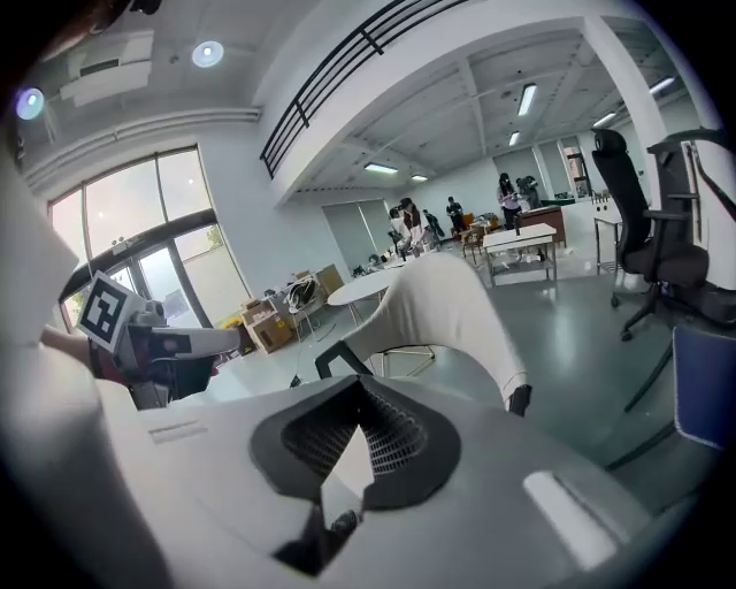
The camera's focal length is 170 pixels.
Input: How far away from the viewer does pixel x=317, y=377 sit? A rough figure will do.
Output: Roughly 55 inches.
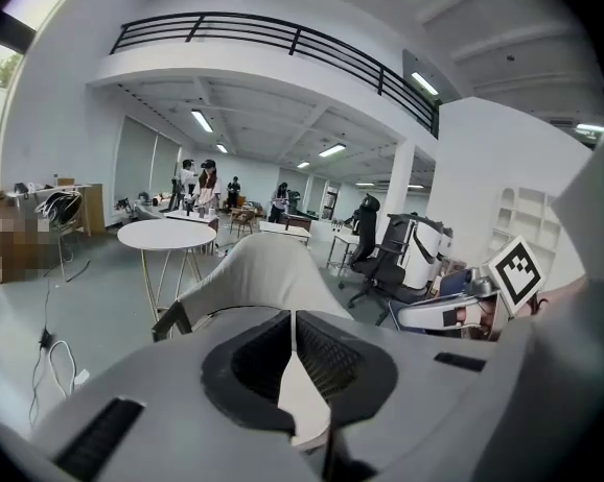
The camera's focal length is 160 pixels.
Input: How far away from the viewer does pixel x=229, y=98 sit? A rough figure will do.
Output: Roughly 83 inches.
